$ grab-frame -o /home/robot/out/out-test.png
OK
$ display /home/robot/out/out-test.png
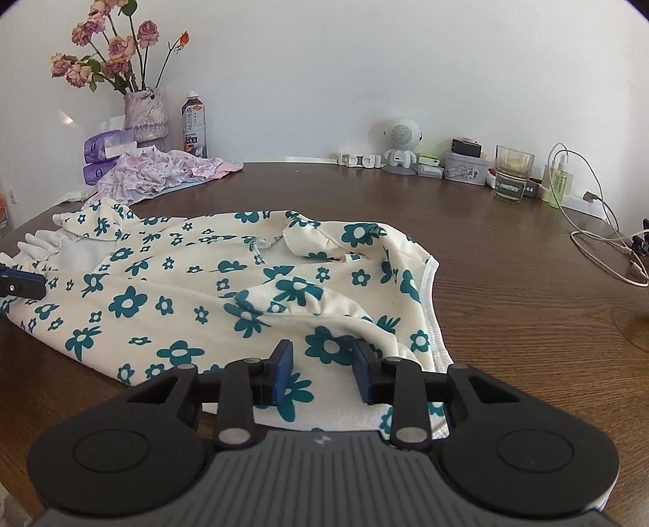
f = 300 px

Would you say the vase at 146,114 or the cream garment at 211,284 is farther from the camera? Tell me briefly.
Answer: I think the vase.
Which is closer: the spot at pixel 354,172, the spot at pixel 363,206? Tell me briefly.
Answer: The spot at pixel 363,206, I think.
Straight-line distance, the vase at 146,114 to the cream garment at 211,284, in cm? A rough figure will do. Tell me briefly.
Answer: 69cm
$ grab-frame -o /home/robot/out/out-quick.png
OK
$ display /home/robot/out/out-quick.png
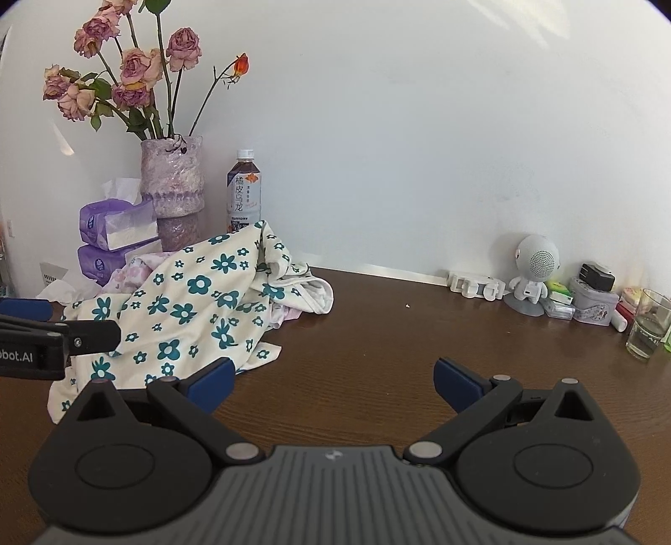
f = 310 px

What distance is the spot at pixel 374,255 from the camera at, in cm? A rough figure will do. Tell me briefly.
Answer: I'd say 57cm.
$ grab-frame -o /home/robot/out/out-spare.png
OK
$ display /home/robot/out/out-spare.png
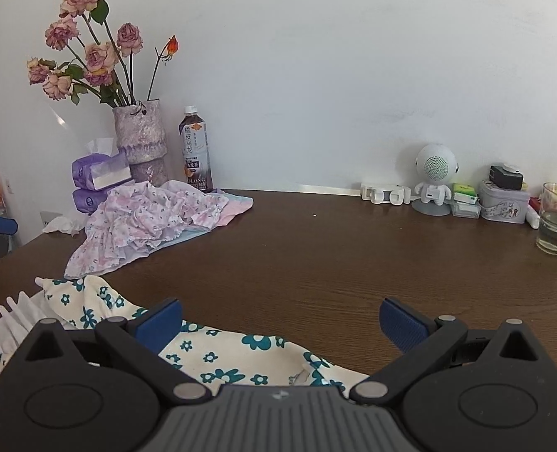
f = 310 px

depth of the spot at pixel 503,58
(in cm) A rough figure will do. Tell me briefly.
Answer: 43cm from the camera.
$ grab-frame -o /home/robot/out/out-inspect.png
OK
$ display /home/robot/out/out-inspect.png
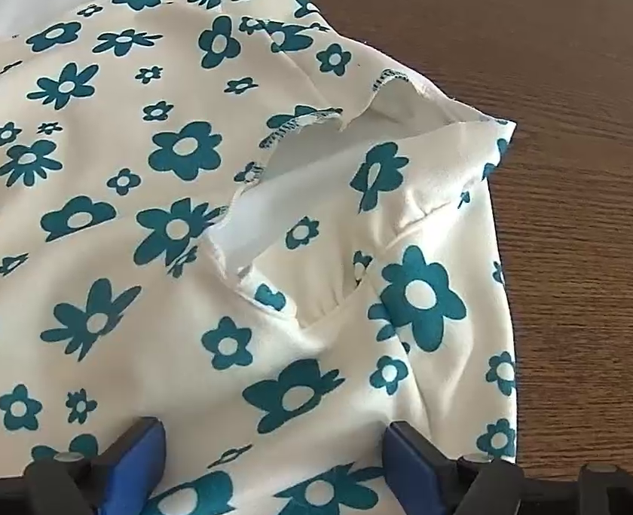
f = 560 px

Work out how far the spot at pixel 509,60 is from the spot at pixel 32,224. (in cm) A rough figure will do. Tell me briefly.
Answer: My estimate is 26cm.
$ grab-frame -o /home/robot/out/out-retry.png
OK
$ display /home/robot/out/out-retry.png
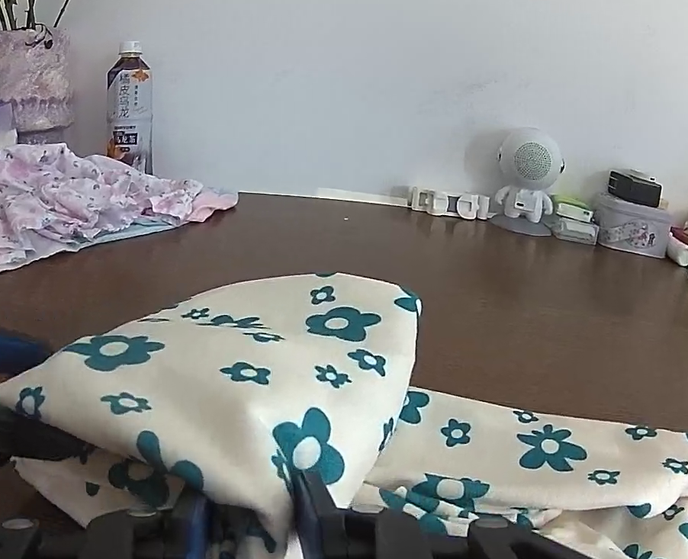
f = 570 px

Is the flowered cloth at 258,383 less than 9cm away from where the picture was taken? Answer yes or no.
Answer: no
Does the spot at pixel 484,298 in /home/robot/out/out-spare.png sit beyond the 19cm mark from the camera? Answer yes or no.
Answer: yes
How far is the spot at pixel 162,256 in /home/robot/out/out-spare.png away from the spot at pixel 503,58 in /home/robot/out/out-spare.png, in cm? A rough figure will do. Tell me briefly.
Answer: My estimate is 75cm.
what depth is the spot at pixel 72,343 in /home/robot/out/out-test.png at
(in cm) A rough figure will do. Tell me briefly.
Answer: Somewhere near 15cm.
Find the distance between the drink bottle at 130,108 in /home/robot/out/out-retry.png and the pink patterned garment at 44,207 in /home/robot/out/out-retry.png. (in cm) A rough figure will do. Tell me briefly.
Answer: Best guess: 26cm.
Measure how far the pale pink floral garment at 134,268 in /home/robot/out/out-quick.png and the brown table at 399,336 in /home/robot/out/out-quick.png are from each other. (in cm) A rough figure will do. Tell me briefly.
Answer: Just about 35cm.
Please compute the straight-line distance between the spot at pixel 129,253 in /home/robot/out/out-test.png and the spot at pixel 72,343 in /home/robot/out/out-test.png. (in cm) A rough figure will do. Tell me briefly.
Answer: Around 15cm.
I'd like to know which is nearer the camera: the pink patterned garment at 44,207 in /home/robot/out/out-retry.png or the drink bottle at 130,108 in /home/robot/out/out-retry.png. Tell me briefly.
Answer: It looks like the pink patterned garment is nearer.
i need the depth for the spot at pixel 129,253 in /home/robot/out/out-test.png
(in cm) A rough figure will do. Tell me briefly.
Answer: Roughly 28cm.
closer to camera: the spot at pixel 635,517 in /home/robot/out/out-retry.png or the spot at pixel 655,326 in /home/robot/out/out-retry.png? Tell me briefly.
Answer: The spot at pixel 635,517 in /home/robot/out/out-retry.png is in front.
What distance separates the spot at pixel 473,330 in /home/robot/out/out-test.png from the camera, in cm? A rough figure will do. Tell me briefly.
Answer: I'd say 20cm.
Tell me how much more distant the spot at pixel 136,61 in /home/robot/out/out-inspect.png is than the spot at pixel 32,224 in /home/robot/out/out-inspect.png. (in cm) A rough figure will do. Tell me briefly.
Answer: 8cm more distance.
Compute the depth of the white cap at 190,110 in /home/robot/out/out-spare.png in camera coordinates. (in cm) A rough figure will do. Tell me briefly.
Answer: The depth is 66cm.
